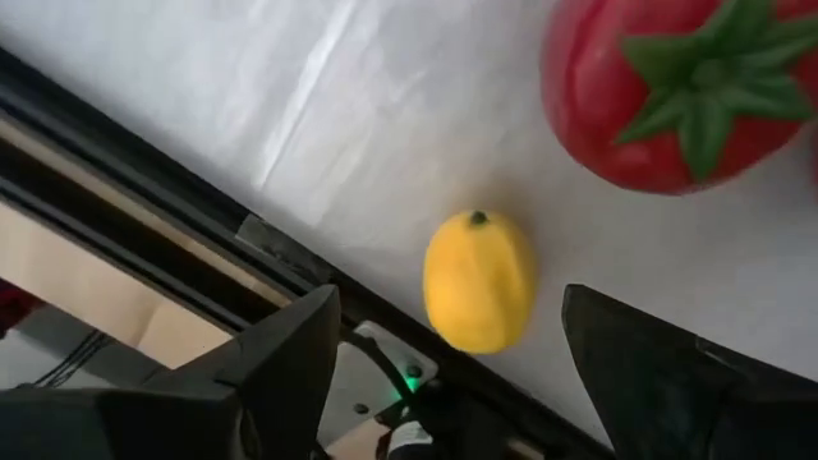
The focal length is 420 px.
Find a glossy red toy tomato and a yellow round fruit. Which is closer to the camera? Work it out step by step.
Glossy red toy tomato: at (680, 77), depth ≈ 9.4 cm
Yellow round fruit: at (481, 263), depth ≈ 16.2 cm
Comparison: 9.4 < 16.2
Closer: glossy red toy tomato
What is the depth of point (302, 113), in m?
0.180
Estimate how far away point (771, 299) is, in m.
0.189
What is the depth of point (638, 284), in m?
0.197
